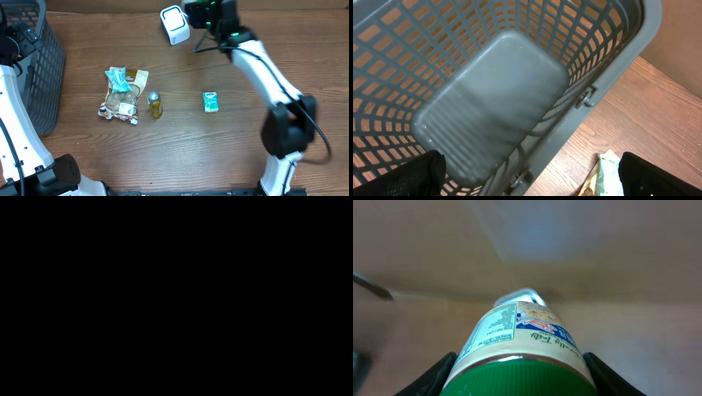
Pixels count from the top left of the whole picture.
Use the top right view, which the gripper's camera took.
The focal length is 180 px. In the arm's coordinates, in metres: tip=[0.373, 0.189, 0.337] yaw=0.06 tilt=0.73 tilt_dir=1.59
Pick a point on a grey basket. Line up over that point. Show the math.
Grey basket: pixel (641, 37)
Where the gripper would land: (525, 156)
Gap right in the image ≈ 0.108 m
Gap up in the image ≈ 0.107 m
Image right, in the arm's axes = (cos(yaw), sin(yaw)) = (cos(0.06), sin(0.06)) = (0.998, 0.060)
Image up, in the arm's axes = (-sin(yaw), cos(yaw)) = (-0.060, 0.998)
Move = gap right · image right + gap up · image up = 0.108 · (0.998, 0.060) + 0.107 · (-0.060, 0.998) = (0.101, 0.113) m
Target = tip + move = (0.373, 0.189) + (0.101, 0.113) = (0.474, 0.302) m
Distance to move = √(0.101² + 0.113²) = 0.152 m
Lined up already (within 0.02 m)? 0.152 ≥ 0.02, so no
